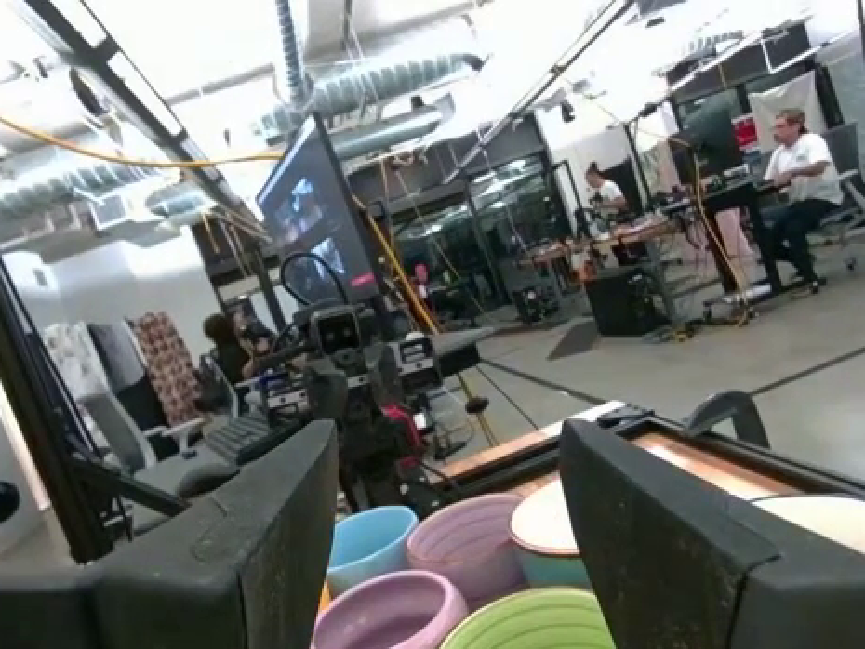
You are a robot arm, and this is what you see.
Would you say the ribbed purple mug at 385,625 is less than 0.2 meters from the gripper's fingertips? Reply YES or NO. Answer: NO
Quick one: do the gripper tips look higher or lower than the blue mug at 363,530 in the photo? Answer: higher
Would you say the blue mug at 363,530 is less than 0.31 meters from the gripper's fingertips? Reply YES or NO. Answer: NO
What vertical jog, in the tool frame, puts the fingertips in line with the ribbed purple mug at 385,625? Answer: 0.218 meters down
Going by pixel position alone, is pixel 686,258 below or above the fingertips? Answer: above
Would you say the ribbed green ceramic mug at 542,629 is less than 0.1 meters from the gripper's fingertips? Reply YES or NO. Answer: NO
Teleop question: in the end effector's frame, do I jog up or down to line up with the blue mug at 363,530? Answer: down
